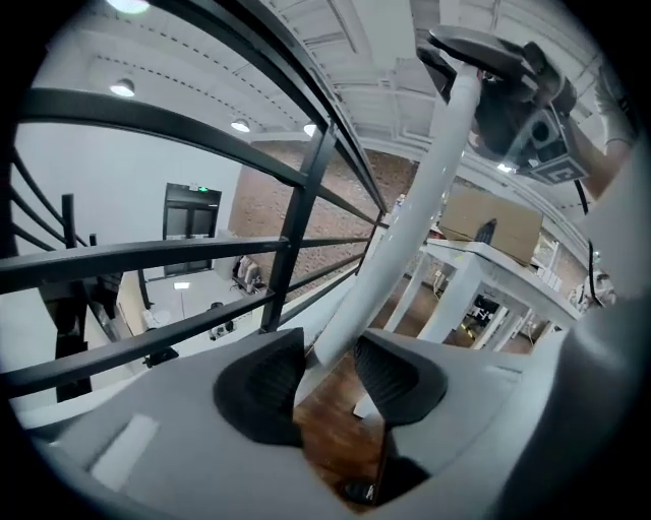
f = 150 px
Query: What's the distance to the point at 222,281 from the camera position in meters? Leave out the unit.
Result: 4.92
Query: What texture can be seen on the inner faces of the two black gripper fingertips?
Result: The inner faces of the black fingertips have a ridged texture.
Query: Estimate the distance that separates the point at 340,231 and the brick wall at 268,203. Give it in meters. Leave out the unit.
Result: 2.52
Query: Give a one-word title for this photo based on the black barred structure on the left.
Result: Railing
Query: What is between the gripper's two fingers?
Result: A white pole
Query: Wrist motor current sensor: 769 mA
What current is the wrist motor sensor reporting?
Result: The wrist motor current sensor reads 769 mA.
